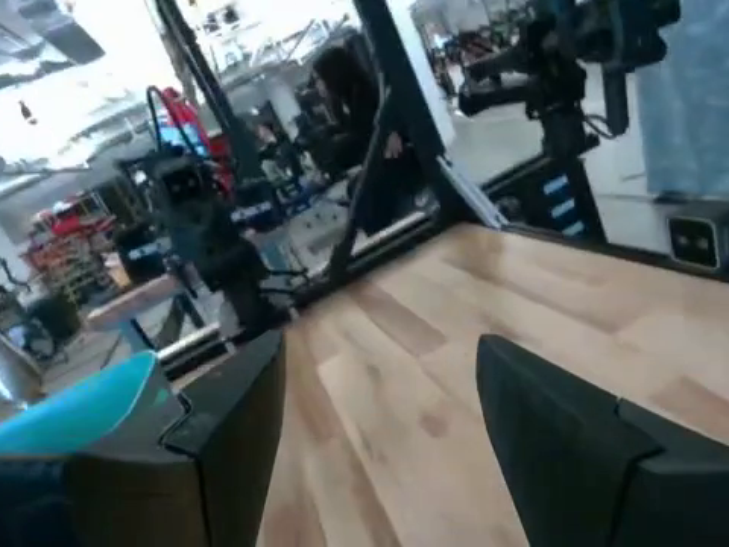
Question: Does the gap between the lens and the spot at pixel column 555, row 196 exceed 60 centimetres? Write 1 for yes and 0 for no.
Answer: 1

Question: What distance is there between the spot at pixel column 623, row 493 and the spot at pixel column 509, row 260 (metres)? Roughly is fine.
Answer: I'd say 0.56 metres.

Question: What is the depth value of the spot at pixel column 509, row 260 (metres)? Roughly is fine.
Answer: The camera is 0.60 metres from the spot at pixel column 509, row 260.

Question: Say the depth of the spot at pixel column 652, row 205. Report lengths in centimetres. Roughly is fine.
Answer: Roughly 262 centimetres.

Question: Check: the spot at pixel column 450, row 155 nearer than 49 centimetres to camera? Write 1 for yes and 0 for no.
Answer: 0

